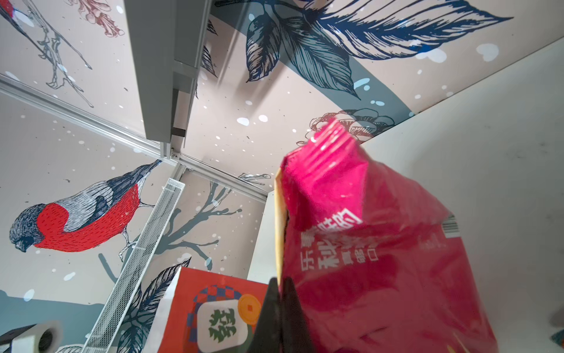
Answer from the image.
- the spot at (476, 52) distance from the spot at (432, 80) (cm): 5.4
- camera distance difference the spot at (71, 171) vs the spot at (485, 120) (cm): 35.6
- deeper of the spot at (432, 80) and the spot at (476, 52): spot at (432, 80)
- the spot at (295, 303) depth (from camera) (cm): 7.5
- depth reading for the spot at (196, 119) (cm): 55.8
